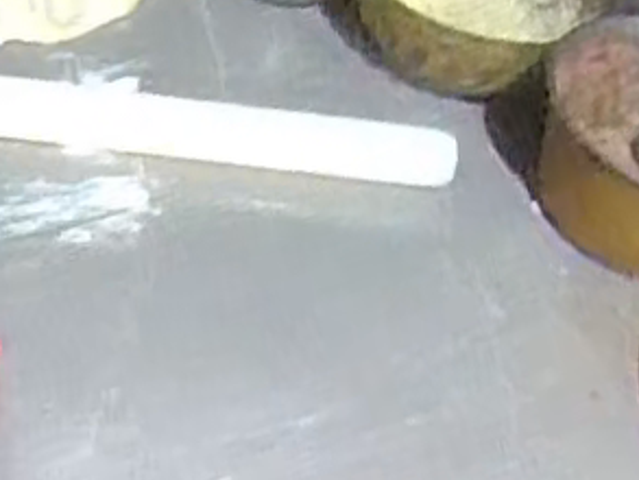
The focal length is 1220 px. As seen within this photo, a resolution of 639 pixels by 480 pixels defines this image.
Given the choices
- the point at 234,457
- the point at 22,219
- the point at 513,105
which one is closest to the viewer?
the point at 234,457

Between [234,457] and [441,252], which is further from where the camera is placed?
[441,252]

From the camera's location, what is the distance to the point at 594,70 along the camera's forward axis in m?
0.656

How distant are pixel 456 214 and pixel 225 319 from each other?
15.1 centimetres

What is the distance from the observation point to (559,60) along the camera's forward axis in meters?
0.643

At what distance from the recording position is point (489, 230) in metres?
0.636

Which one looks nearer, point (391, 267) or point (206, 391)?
point (206, 391)

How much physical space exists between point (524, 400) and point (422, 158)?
5.68 inches

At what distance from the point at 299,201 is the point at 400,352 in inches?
4.13

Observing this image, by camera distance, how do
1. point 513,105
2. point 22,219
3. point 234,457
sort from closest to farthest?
point 234,457
point 22,219
point 513,105

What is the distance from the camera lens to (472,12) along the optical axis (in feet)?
2.395

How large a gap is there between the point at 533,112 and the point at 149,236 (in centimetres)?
21.9

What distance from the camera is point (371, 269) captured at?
598 mm

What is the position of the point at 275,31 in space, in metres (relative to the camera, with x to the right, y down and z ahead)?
(-0.026, -0.123, 0.716)

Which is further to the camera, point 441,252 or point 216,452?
point 441,252

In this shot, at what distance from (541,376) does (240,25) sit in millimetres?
282

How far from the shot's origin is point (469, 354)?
56.7 centimetres

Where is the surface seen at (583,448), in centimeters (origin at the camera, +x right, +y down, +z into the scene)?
(11.3, 8.9, 54.0)

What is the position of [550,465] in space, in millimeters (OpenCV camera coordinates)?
(97, 95, 528)

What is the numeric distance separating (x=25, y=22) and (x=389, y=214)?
23.0 cm

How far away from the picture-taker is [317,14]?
2.361ft

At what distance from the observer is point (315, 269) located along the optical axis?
588mm

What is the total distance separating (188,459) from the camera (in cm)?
50.2
